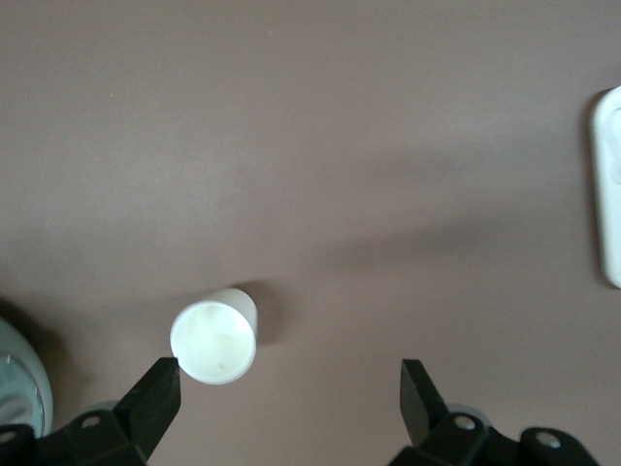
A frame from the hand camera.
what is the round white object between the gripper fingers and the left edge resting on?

on the plain brownish-grey surface

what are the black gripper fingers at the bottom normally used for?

they're used for grabbing and holding things.

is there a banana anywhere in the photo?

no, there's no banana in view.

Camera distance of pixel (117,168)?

About 40 cm.

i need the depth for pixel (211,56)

About 38 cm.

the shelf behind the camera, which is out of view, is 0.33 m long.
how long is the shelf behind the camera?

0.33 m

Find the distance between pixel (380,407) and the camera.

About 44 cm.

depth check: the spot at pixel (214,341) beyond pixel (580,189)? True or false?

False.

